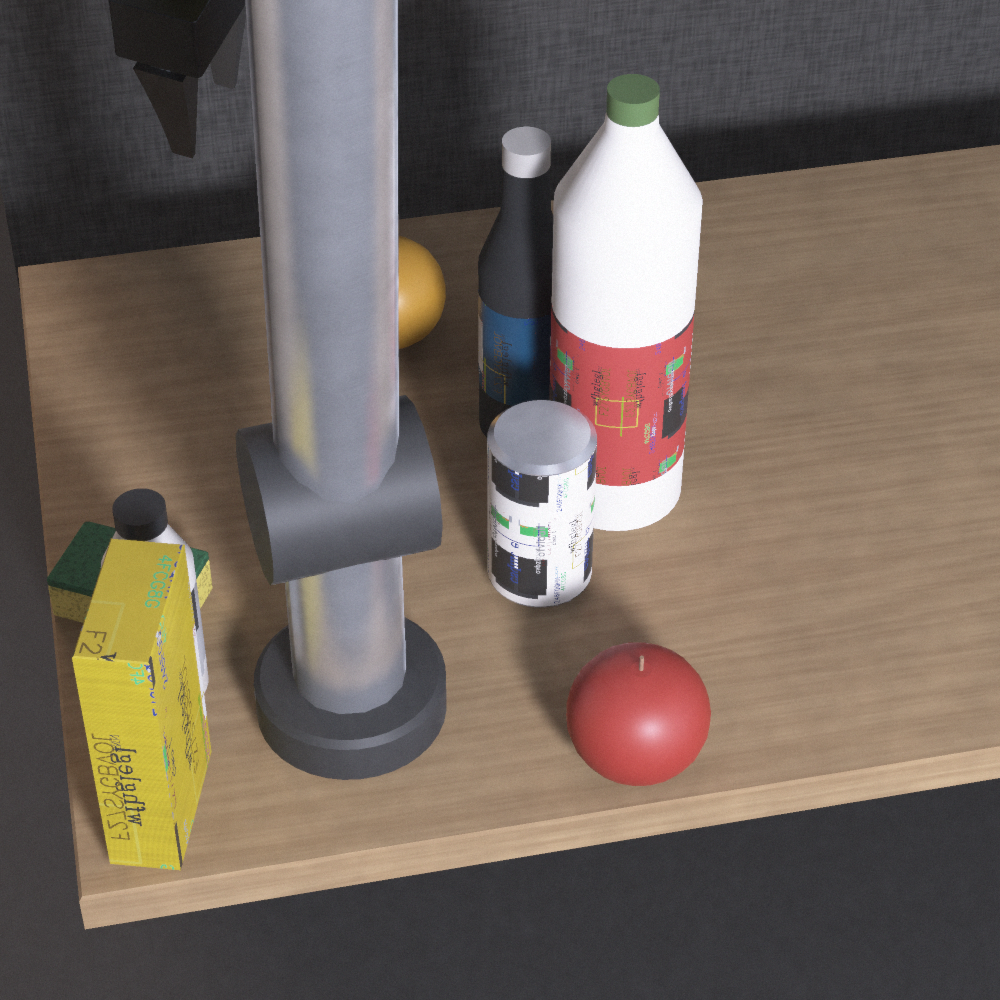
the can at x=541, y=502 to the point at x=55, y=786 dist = 99cm
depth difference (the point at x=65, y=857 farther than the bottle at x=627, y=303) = 79cm
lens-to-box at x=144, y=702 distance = 124cm
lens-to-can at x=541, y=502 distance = 142cm
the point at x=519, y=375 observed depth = 154cm
